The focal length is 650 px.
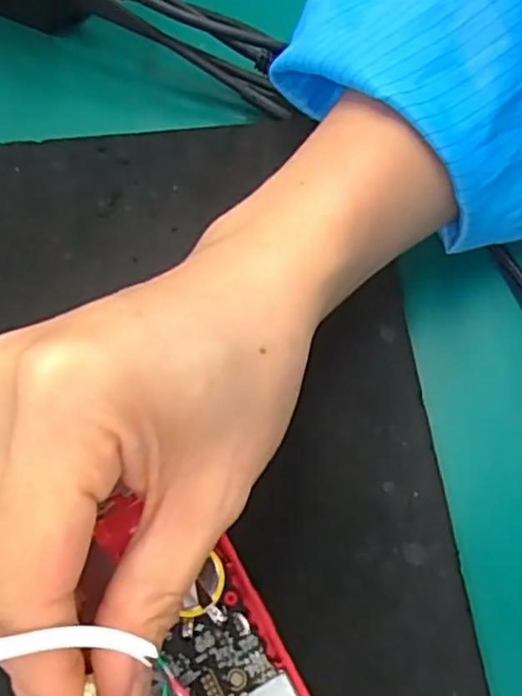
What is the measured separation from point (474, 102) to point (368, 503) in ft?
0.437

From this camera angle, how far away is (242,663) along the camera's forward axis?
0.601 feet

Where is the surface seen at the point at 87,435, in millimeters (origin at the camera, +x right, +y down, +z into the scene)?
(-32, 16, 122)

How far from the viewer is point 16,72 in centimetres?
31.1

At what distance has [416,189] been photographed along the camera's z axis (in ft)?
0.656

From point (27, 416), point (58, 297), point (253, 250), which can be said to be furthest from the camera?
point (58, 297)

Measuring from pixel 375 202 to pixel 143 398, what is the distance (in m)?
0.099

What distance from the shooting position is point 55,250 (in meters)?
0.251

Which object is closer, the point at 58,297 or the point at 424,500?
the point at 424,500

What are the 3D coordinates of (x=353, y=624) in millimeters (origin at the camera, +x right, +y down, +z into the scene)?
(27, 81, 193)

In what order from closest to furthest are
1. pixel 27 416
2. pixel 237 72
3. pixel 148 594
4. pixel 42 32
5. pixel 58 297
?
1. pixel 27 416
2. pixel 148 594
3. pixel 58 297
4. pixel 237 72
5. pixel 42 32

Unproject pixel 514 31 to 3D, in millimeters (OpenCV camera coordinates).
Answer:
(82, -103, 204)

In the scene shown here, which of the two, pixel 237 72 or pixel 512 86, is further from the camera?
pixel 237 72

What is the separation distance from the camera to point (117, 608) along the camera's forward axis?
0.142m

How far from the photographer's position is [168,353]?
134 mm

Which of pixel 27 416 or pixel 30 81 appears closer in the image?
pixel 27 416

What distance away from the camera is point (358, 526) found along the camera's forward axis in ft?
0.674

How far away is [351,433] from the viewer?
0.715 feet

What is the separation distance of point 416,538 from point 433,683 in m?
0.040

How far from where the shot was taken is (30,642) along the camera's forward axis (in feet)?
0.402

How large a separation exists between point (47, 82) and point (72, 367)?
0.781 feet

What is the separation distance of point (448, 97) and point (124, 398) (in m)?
0.146

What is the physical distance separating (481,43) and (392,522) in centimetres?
15.7
